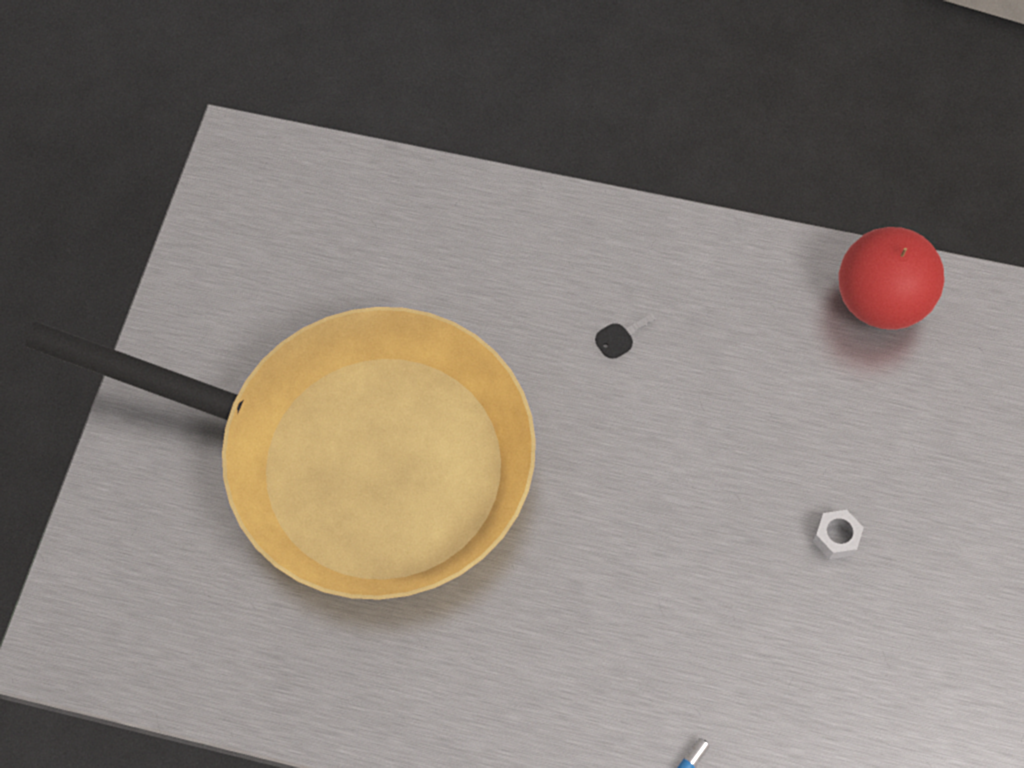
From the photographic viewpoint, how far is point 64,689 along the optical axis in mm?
1094

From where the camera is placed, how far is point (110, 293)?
1.940 meters

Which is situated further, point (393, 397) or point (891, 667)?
point (393, 397)

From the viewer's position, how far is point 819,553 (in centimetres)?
113.3

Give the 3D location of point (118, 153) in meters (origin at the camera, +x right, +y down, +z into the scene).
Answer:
(-0.544, -0.319, 2.028)

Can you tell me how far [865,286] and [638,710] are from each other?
1.231ft

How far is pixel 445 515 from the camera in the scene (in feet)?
3.749

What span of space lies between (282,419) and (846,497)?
17.77 inches

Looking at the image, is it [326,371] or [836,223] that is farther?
[836,223]

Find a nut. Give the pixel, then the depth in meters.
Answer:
[843, 522], 1.132 meters

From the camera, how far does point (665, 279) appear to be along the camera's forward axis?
4.034 feet

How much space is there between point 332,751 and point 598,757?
19.5 centimetres

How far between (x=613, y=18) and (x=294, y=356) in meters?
1.121

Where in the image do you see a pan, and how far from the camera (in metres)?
(359, 446), 1.166 metres

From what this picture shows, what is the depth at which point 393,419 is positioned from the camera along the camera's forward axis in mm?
1176

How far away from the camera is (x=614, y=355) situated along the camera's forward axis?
119.8cm

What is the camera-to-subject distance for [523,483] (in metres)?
1.114

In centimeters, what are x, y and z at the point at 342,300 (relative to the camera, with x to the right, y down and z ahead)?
(-14.1, -7.0, 122.4)

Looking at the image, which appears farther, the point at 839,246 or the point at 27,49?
the point at 27,49
